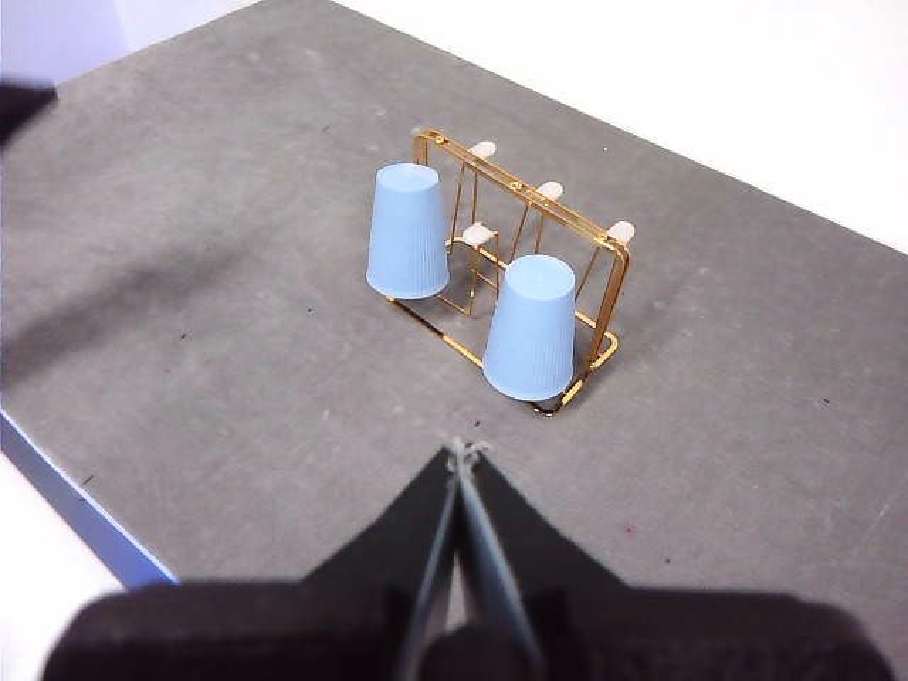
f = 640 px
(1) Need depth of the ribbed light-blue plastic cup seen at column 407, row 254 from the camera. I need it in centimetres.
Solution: It's about 55.1 centimetres away.
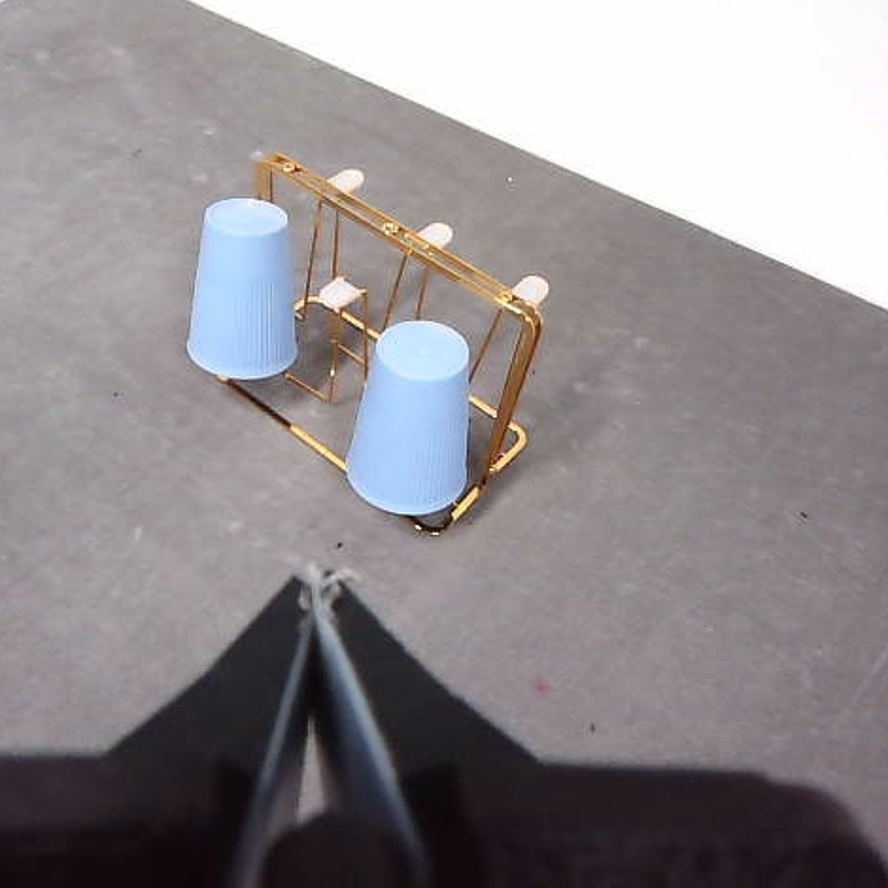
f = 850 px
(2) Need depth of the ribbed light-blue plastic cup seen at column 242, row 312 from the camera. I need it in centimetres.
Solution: It's about 54.5 centimetres away.
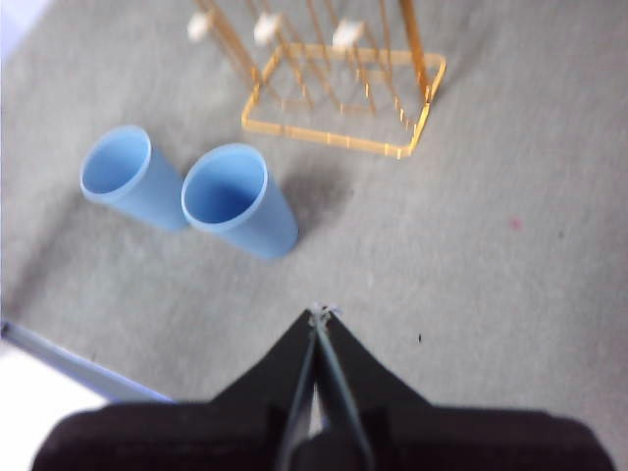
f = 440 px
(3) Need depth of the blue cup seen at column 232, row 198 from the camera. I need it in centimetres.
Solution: It's about 44.1 centimetres away.
